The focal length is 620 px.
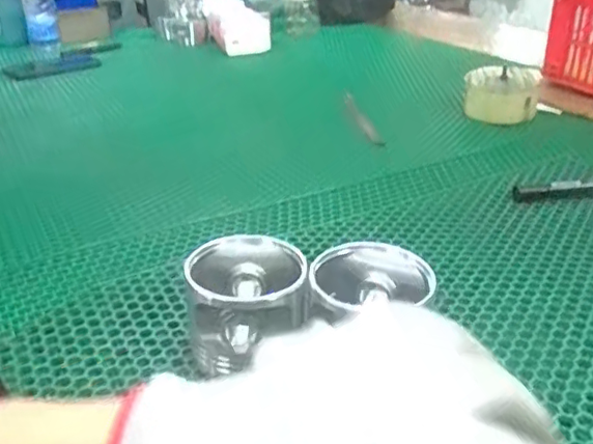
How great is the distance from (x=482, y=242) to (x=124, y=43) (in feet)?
2.966

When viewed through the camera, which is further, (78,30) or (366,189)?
(78,30)

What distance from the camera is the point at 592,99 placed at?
841 millimetres

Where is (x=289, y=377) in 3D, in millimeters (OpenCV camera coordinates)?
(-2, 55, 222)

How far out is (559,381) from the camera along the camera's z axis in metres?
0.397

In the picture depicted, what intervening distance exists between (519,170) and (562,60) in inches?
11.54

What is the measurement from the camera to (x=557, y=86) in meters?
0.869

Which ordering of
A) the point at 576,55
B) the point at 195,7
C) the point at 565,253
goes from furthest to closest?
the point at 195,7, the point at 576,55, the point at 565,253

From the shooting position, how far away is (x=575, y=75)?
862mm

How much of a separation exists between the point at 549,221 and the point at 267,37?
780 mm

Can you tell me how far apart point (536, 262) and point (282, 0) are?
88.5cm

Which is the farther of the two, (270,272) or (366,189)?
(366,189)

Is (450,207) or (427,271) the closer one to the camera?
(427,271)

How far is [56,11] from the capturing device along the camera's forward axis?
119.9 centimetres

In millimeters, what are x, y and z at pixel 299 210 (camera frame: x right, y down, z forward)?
(3, -12, 633)

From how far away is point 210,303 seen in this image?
387 millimetres

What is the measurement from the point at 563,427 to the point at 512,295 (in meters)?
0.134

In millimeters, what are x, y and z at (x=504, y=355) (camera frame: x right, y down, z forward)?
(141, 90, 422)

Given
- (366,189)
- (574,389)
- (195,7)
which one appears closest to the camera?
(574,389)

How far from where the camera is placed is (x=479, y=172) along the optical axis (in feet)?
2.226

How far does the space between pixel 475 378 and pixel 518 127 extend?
2.180ft

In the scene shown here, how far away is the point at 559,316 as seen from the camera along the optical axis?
45.5 cm

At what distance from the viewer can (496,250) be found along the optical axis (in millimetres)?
539
